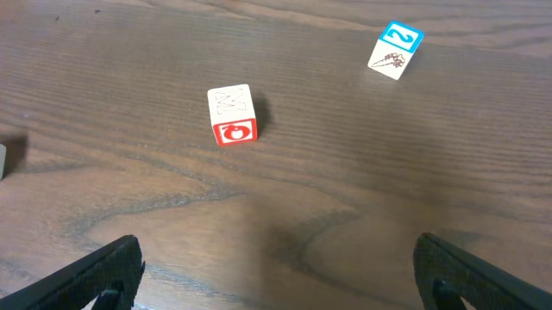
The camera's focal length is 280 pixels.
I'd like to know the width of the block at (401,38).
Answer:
My estimate is 3.0 centimetres.
